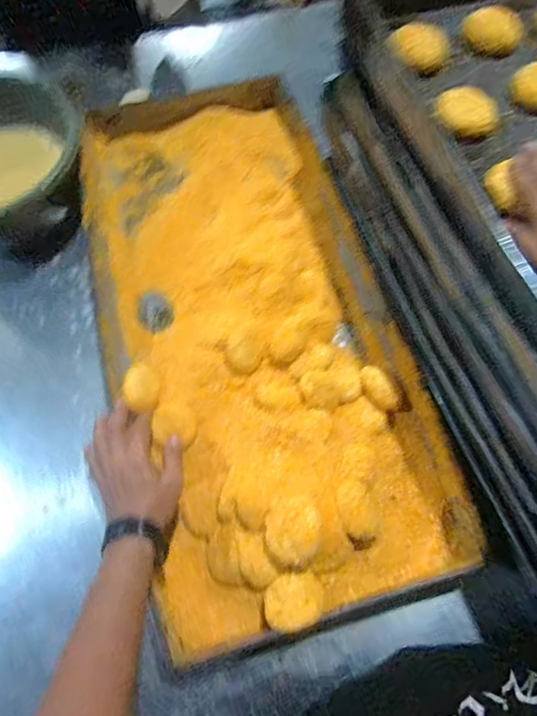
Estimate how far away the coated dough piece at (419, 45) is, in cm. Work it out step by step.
Edge pixels: (390, 45), (450, 45)
Physical size ≈ 7.2 cm
Size in pixels = 450 − 390 = 60 px
Focal length ≈ 410 px
Distance from the camera = focal length × physical size ÷ size in pixels = 410 × 7.2 ÷ 60 = 49.2 cm
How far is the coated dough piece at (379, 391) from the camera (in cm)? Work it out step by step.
Edge pixels: (364, 366), (392, 411)
Physical size ≈ 6.9 cm
Size in pixels = √((392 − 364)² + (411 − 366)²) = 53 px
Distance from the camera = focal length × physical size ÷ size in pixels = 410 × 6.9 ÷ 53 = 53.4 cm
